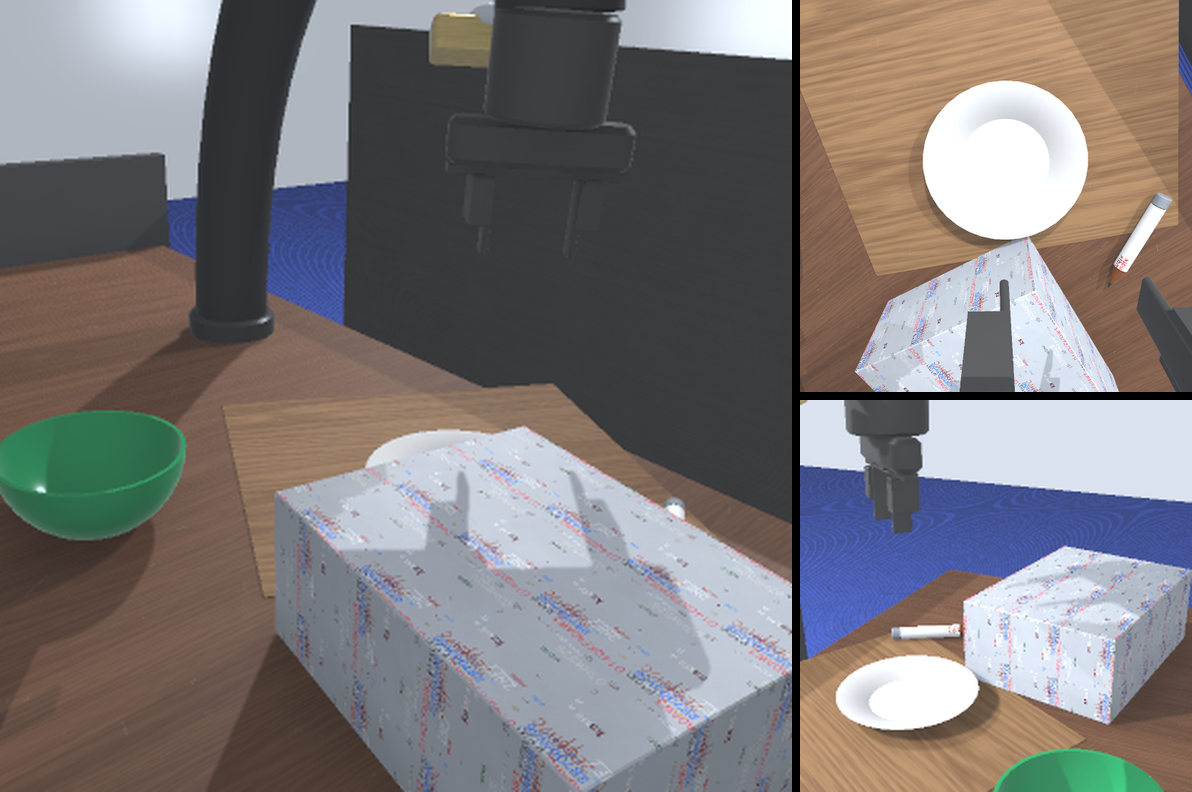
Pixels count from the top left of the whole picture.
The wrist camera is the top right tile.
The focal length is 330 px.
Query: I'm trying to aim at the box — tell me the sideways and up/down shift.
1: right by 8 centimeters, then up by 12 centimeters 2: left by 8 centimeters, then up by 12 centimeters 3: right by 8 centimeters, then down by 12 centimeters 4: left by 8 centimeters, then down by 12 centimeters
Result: 4
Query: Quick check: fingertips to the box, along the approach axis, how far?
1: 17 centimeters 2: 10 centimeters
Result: 2
